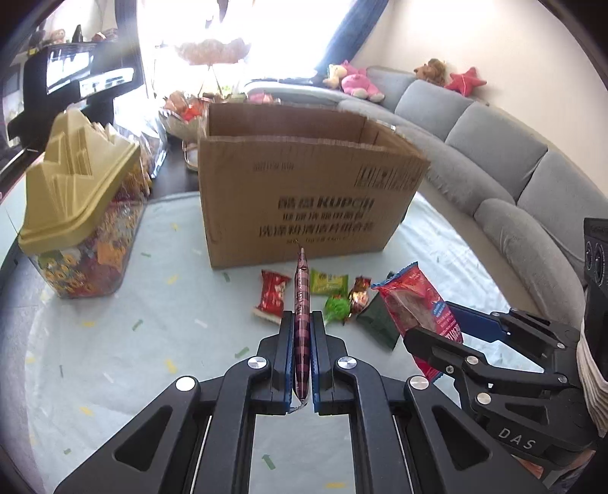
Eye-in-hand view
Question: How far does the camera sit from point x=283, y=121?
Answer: 273 millimetres.

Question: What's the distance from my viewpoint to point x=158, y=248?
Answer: 254 millimetres.

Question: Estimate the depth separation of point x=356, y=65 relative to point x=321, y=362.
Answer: 1919 millimetres.

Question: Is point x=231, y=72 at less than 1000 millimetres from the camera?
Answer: No.

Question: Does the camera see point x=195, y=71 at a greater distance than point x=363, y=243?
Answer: Yes.

